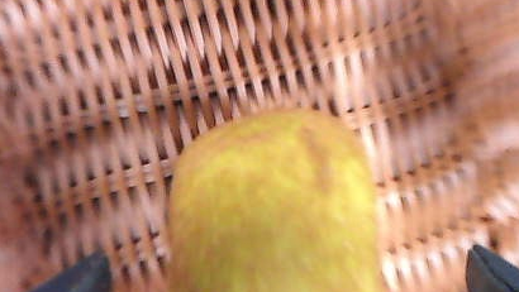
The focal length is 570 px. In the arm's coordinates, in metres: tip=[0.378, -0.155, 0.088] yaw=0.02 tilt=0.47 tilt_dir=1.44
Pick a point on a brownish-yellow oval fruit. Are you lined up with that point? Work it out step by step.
Brownish-yellow oval fruit: pixel (275, 254)
Going straight down, the gripper lands at: (294, 263)
Gap right in the picture ≈ -0.004 m
Gap up in the picture ≈ 0.002 m
Picture right, in the arm's axes = (cos(yaw), sin(yaw)) = (cos(0.02), sin(0.02)) = (1.000, 0.020)
Picture up, in the arm's axes = (-sin(yaw), cos(yaw)) = (-0.020, 1.000)
Move = gap right × picture right + gap up × picture up = -0.004 × (1.000, 0.020) + 0.002 × (-0.020, 1.000) = (-0.004, 0.002) m
Goal = tip + move = (0.378, -0.155) + (-0.004, 0.002) = (0.374, -0.153) m
Distance to move = √((-0.004)² + 0.002²) = 0.004 m
Lined up (within 0.02 m)? 0.004 < 0.02, so yes
